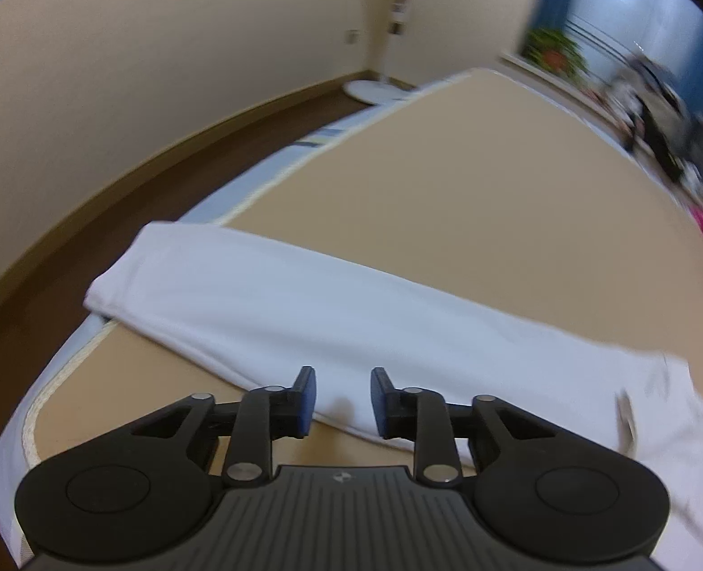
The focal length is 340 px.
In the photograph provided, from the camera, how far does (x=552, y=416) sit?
21.1 cm

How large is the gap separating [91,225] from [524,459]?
1362 millimetres

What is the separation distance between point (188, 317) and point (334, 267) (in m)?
0.113

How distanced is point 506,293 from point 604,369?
13.3 centimetres

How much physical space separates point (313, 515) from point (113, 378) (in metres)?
0.191

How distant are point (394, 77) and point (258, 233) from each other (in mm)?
1972

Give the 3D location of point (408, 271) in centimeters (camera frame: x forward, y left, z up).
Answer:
(26.9, -4.6, 1.1)

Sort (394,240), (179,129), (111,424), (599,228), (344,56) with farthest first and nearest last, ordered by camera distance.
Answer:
(344,56) > (179,129) > (599,228) > (394,240) > (111,424)

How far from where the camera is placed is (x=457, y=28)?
1.389 metres

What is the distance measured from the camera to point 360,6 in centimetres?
135.0

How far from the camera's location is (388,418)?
3.88 inches

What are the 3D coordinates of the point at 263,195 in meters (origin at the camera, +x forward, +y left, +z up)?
(0.291, 0.081, 0.083)

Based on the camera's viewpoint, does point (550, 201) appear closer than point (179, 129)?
Yes

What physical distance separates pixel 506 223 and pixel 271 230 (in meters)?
0.252

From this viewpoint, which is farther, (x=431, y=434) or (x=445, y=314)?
(x=445, y=314)

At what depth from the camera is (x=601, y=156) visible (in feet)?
2.173

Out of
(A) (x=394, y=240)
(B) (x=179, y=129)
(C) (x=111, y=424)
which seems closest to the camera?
(C) (x=111, y=424)

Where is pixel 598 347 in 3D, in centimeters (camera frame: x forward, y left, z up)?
(26.5, -24.9, -6.0)

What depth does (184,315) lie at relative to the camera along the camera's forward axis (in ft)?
0.669

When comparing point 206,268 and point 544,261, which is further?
point 544,261

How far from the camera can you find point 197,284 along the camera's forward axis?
8.69 inches

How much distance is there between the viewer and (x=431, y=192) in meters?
0.346

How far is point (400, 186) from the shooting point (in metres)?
0.340
